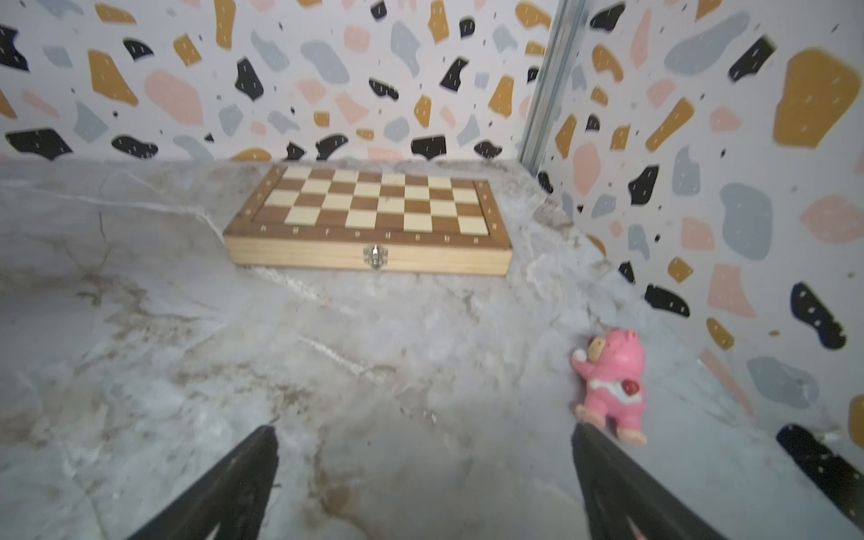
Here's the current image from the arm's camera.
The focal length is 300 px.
Input: The chessboard at pixel <374, 210> relative to the end effector axis, up/down, as seen from the wrist camera in centimetres? Format: JSON Use signs: + is up.
Output: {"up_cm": 0.7}
Input: quick check: the pink toy at pixel <613, 383> left or right of the tool tip
Format: JSON
Output: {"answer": "right"}
Input: Tell me whether the jaws would still fall short of the pink toy at pixel <613, 383> once pushed 12 cm along their axis. Format: JSON
Output: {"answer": false}
